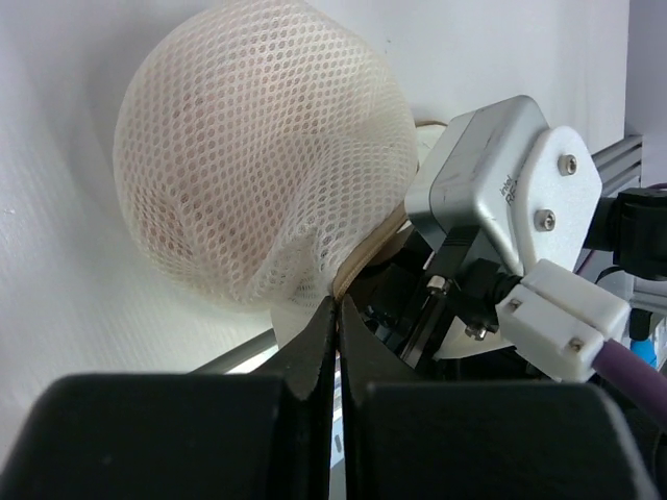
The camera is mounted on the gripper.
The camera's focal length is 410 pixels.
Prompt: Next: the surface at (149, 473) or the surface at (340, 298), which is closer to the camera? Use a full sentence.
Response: Comparing how far the surface at (149, 473) and the surface at (340, 298) are from the camera, the nearer is the surface at (149, 473).

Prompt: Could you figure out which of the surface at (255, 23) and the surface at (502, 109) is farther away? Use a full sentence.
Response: As for the surface at (255, 23) and the surface at (502, 109), the farther away is the surface at (255, 23).

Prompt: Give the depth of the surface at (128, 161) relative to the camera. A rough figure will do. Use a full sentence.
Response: Measured from the camera, the surface at (128, 161) is 18 cm away.

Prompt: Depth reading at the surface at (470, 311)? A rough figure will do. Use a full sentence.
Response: The range from the camera to the surface at (470, 311) is 11 cm.

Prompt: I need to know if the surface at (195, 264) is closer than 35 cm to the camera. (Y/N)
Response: Y.

